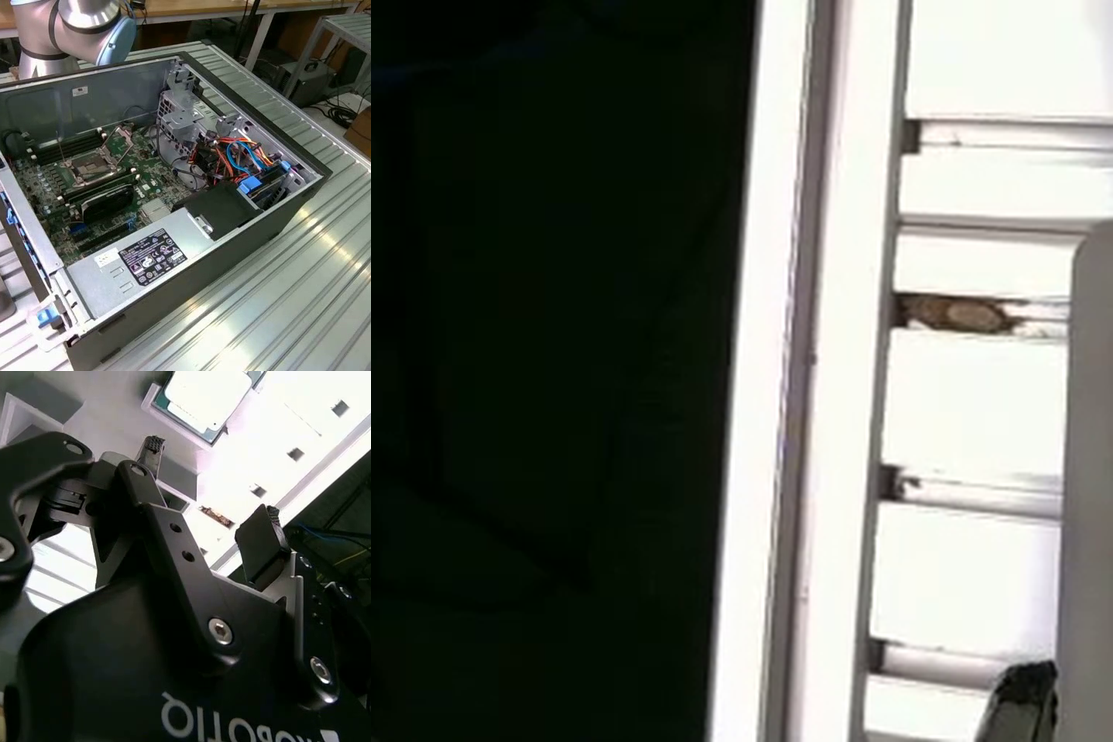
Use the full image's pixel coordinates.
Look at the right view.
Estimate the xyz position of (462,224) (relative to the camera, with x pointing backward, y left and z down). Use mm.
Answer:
(-1131, 267, -142)

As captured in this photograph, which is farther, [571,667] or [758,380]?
[571,667]

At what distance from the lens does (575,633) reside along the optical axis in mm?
1101

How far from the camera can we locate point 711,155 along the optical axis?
1.045 m

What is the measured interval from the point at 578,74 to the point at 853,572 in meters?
0.907

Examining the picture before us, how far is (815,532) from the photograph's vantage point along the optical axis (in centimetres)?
26.4

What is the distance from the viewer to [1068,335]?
0.238 meters

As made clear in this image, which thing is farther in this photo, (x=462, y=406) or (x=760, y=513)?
(x=462, y=406)

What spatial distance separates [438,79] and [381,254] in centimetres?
17.9

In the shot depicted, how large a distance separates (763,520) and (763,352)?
38 mm

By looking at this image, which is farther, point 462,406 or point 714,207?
point 462,406

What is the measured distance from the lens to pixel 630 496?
1.078 meters

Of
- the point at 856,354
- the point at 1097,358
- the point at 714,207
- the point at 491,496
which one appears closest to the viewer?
the point at 1097,358

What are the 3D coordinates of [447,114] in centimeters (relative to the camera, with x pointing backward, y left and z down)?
(-113.3, 28.3, -25.0)

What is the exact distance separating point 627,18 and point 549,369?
33.6cm

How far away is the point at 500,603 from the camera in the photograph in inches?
44.38

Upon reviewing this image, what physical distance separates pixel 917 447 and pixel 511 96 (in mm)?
935

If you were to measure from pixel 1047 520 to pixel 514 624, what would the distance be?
941 mm

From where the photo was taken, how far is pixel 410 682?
1161mm

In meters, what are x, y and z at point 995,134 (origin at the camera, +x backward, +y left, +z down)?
(-0.250, -0.057, -0.053)

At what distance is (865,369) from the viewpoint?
258 millimetres

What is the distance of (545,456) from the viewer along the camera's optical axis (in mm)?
1107

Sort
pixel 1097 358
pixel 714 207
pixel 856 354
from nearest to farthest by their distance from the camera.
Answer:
pixel 1097 358 < pixel 856 354 < pixel 714 207
